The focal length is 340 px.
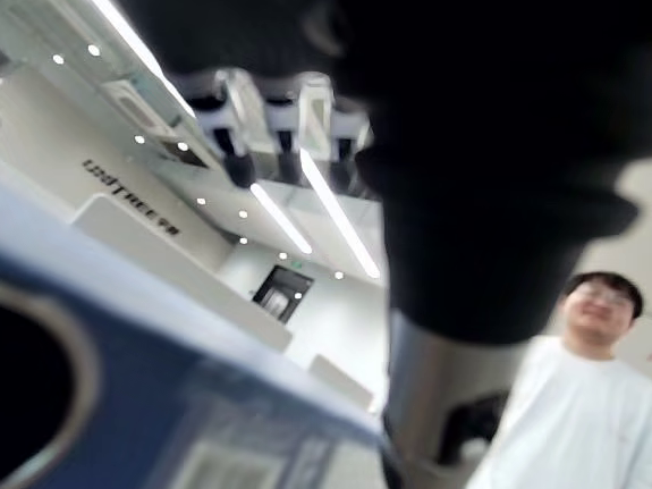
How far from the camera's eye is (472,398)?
5.7cm

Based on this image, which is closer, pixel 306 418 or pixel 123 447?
pixel 123 447

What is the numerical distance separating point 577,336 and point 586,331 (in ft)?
0.09

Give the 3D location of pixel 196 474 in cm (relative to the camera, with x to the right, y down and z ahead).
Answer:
(-3.7, 6.5, 9.5)

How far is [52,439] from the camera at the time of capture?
6.8 cm

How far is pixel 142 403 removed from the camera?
8.3 centimetres

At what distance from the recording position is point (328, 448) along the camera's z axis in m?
0.15

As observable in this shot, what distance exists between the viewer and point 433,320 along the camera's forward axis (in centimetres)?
5.4

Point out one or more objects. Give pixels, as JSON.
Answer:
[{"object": "white shirt", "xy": [567, 433]}]

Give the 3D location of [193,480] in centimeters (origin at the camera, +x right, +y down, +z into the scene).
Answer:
(-3.7, 6.7, 9.5)

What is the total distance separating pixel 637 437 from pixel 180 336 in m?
1.18

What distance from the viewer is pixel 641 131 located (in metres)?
0.04

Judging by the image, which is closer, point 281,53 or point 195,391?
point 281,53

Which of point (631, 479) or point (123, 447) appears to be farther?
point (631, 479)

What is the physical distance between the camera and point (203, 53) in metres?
0.07

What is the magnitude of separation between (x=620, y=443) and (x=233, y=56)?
3.790ft

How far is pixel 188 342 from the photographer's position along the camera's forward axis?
92 mm
